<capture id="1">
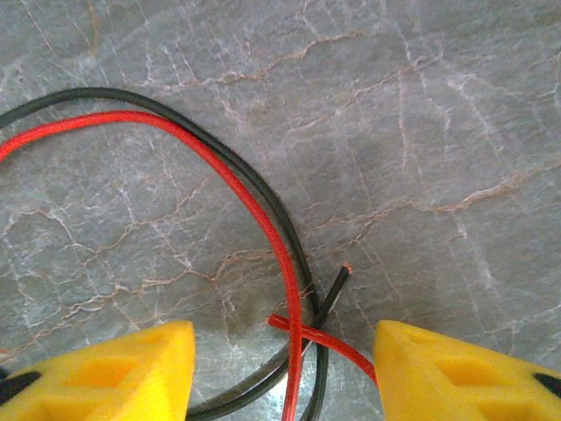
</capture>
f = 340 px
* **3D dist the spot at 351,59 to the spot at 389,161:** 3.1 centimetres.
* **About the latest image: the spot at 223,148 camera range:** 10.2 centimetres.
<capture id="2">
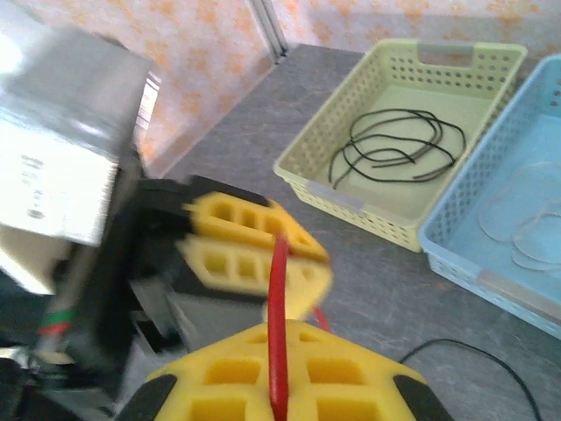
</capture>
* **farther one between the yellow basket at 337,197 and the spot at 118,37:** The spot at 118,37.
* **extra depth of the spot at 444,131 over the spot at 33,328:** 36.8 centimetres.
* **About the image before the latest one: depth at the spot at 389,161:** 9.8 centimetres.
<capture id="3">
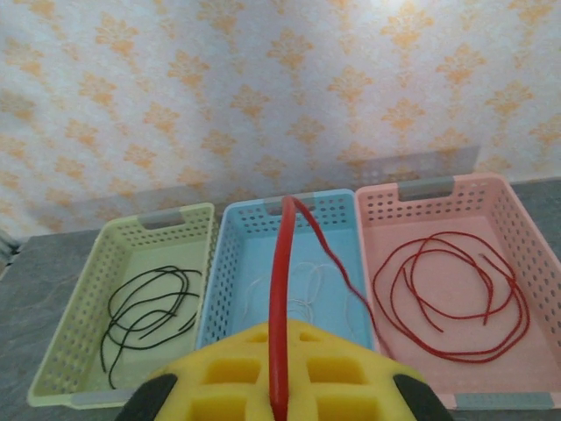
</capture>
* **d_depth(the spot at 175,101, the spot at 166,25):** 7.7 centimetres.
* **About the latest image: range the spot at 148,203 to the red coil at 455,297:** 55.0 centimetres.
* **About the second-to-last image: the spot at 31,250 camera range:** 11.2 centimetres.
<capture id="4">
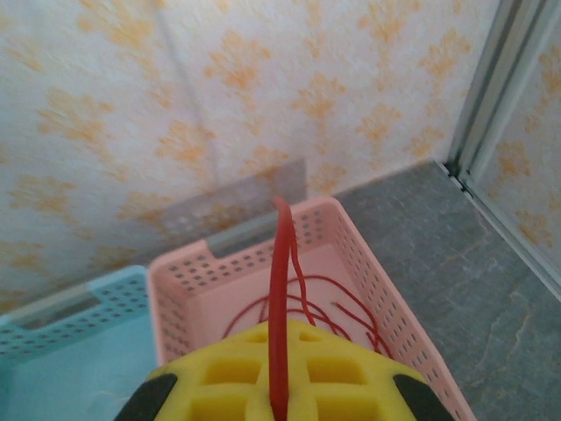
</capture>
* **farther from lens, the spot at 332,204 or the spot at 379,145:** The spot at 379,145.
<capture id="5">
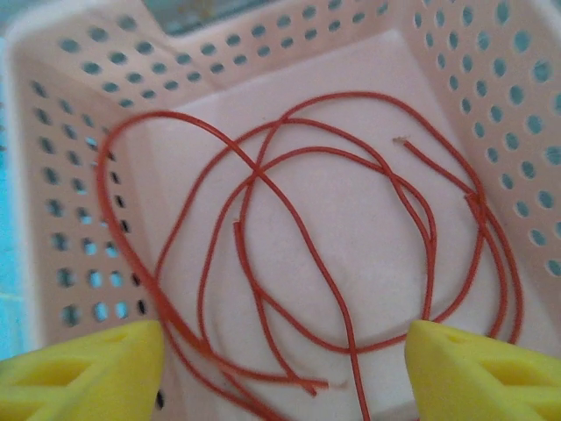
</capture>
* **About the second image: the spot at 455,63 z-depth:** 48.7 centimetres.
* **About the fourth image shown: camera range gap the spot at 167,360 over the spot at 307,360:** 22.8 centimetres.
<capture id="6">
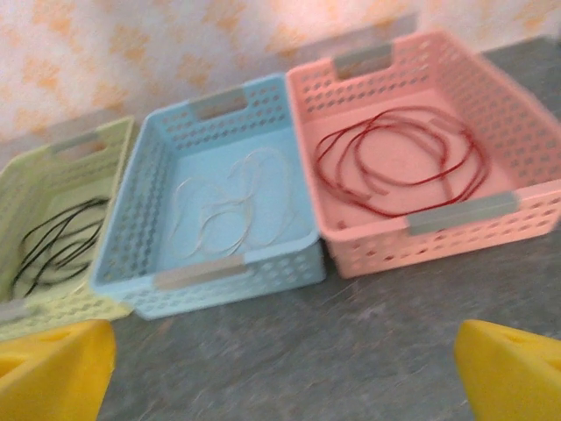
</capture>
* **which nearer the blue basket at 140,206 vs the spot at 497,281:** The spot at 497,281.
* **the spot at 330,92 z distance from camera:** 47.9 centimetres.
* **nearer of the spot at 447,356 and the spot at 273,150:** The spot at 447,356.
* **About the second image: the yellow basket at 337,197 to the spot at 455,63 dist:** 28.4 centimetres.
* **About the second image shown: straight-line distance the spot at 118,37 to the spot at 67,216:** 64.8 centimetres.
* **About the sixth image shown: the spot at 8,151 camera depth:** 58.6 centimetres.
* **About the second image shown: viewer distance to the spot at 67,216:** 9.0 centimetres.
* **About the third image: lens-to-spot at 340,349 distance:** 7.3 centimetres.
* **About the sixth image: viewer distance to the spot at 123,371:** 32.7 centimetres.
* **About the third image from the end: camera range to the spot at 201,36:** 26.6 centimetres.
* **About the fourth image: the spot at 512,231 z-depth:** 43.8 centimetres.
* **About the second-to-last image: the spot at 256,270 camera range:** 19.2 centimetres.
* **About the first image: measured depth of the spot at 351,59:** 9.7 centimetres.
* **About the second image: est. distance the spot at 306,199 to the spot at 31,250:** 40.4 centimetres.
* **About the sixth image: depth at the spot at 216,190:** 46.2 centimetres.
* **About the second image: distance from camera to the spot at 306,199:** 49.8 centimetres.
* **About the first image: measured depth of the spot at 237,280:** 10.7 centimetres.
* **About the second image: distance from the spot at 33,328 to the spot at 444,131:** 51.3 centimetres.
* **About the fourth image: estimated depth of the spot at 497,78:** 37.6 centimetres.
